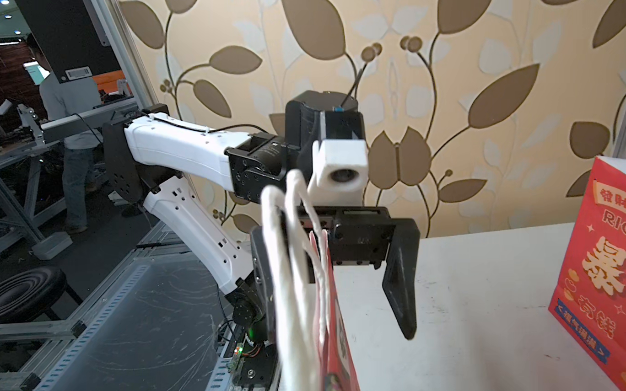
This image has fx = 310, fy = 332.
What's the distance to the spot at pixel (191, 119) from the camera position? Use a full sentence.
The spot at pixel (191, 119) lies at roughly 30.4 inches from the camera.
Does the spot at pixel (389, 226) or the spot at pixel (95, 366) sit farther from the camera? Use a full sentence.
Between the spot at pixel (389, 226) and the spot at pixel (95, 366), the more distant from the lens is the spot at pixel (95, 366).
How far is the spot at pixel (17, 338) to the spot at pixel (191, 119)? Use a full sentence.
As the crow flies, the spot at pixel (17, 338) to the spot at pixel (191, 119) is 25.9 inches.
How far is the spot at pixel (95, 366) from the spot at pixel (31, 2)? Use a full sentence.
The actual distance between the spot at pixel (95, 366) and the spot at pixel (31, 2) is close to 30.1 inches.
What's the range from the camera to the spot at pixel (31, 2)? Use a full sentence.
Along the camera's viewing axis, the spot at pixel (31, 2) is 28.9 inches out.
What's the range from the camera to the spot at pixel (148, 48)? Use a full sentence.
The spot at pixel (148, 48) lies at roughly 28.2 inches from the camera.
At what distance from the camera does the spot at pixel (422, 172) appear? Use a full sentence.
The estimated depth of the spot at pixel (422, 172) from the camera is 29.3 inches.
